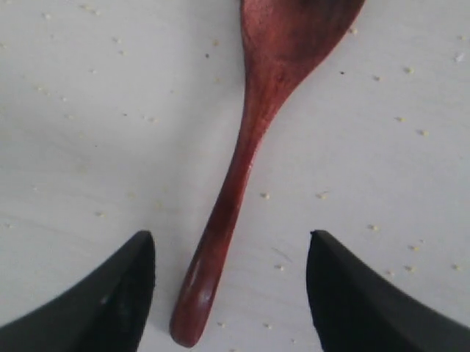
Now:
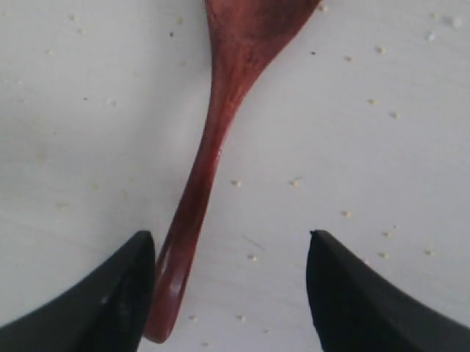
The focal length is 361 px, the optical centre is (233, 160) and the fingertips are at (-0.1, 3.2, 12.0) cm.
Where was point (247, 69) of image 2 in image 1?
[278, 88]
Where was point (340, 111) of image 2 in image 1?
[368, 128]
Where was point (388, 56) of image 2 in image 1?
[416, 76]
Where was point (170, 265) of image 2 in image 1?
[200, 273]
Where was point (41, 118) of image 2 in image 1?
[83, 132]
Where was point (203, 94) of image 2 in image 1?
[236, 111]
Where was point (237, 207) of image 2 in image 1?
[266, 218]
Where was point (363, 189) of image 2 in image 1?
[390, 203]
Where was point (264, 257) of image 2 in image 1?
[290, 268]
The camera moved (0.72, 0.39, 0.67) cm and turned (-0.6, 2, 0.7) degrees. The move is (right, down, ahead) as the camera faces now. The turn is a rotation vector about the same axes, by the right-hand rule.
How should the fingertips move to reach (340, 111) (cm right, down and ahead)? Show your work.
Match in image 1: (368, 128)
Lens distortion: small
Without the rotation = (368, 128) rotated by (0.6, -2, -0.7) degrees = (354, 123)
Disparity in x = 354 − 340 = 14 px
Pixels from centre = 354 − 233 = 121 px
Depth = (focal length × move right − pixels from centre × move ahead) ÷ disparity = (361 × 0.72 − 121 × 0.67) ÷ 14 = (259.92 − 81.07) ÷ 14 = 178.85 ÷ 14 = 12.8 cm
Right of the camera = (x − centre x) × depth ÷ focal length = (340 − 233) × 12.8 ÷ 361 = 3.8 cm
Down from the camera = (y − centre y) × depth ÷ focal length = (111 − 160) × 12.8 ÷ 361 = -1.7 cm
From the fingertips = (right, down, depth) − fingertips = (3.8, -1.7, 12.8) − (-0.1, 3.2, 12.0) = (3.9, -4.9, 0.8) cm
Between the fingers? no
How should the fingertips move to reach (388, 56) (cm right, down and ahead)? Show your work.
Match in image 1: (416, 76)
Lens distortion: small
Without the rotation = (416, 76) rotated by (0.6, -2, -0.7) degrees = (400, 71)
Disparity in y = 71 − 56 = 15 px
Pixels from centre = 71 − 160 = -89 px
Depth = (focal length × move down − pixels from centre × move ahead) ÷ disparity = (361 × 0.39 − (-89) × 0.67) ÷ 15 = (140.79 − (-59.63)) ÷ 15 = 200.42 ÷ 15 = 13.4 cm
Right of the camera = (x − centre x) × depth ÷ focal length = (388 − 233) × 13.4 ÷ 361 = 5.8 cm
Down from the camera = (y − centre y) × depth ÷ focal length = (56 − 160) × 13.4 ÷ 361 = -3.9 cm
From the fingertips = (right, down, depth) − fingertips = (5.8, -3.9, 13.4) − (-0.1, 3.2, 12.0) = (5.9, -7.1, 1.4) cm
Between the fingers? no
